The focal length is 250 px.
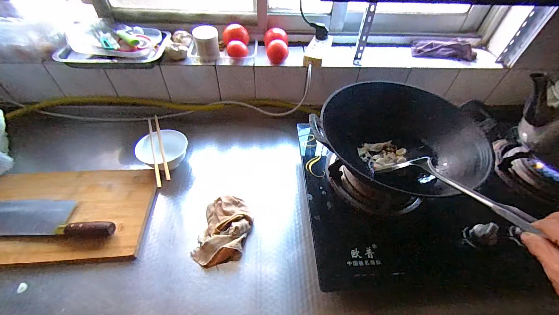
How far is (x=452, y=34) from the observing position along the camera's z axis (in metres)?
0.81

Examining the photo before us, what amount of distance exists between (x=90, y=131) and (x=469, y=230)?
1063 millimetres

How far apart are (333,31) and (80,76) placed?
2.453ft

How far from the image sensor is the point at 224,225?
519 millimetres

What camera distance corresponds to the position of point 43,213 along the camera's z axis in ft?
1.70

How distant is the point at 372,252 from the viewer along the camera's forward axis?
0.45 metres

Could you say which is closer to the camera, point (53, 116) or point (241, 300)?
point (241, 300)

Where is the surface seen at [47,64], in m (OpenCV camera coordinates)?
(-0.616, -0.247, 0.668)

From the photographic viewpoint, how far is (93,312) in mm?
432

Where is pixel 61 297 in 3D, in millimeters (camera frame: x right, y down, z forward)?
(-385, 247, 445)

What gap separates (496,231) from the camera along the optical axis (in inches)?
17.20

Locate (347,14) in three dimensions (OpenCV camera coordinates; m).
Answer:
(0.199, -0.421, 0.738)

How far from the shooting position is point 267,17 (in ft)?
2.36

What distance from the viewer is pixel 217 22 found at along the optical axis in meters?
0.75

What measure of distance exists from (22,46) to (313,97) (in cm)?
74.3

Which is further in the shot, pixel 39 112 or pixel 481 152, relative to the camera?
pixel 39 112

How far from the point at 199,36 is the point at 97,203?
46.7 cm

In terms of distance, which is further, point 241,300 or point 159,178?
point 159,178

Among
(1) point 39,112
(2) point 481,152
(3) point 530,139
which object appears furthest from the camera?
(1) point 39,112

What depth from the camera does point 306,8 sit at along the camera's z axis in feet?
2.37

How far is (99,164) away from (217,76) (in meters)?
0.53

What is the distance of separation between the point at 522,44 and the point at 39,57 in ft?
4.22

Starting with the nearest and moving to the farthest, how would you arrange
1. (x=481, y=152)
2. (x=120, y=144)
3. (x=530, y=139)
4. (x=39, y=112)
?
(x=481, y=152) < (x=530, y=139) < (x=39, y=112) < (x=120, y=144)
